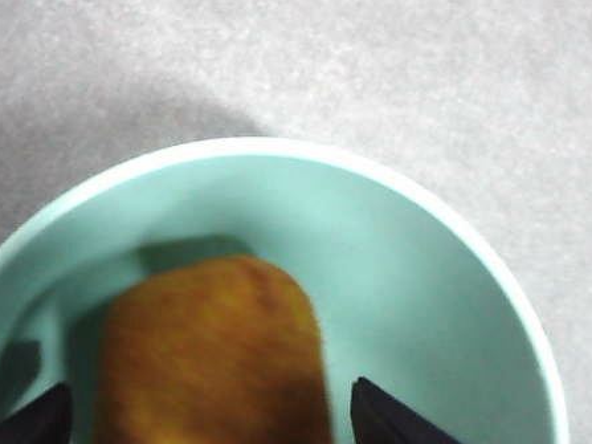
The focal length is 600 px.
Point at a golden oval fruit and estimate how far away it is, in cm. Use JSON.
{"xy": [215, 416], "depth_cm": 11.3}
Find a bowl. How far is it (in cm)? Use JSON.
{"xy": [416, 281], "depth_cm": 13.2}
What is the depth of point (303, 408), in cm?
12.0
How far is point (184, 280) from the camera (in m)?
0.127
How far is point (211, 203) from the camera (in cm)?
13.1
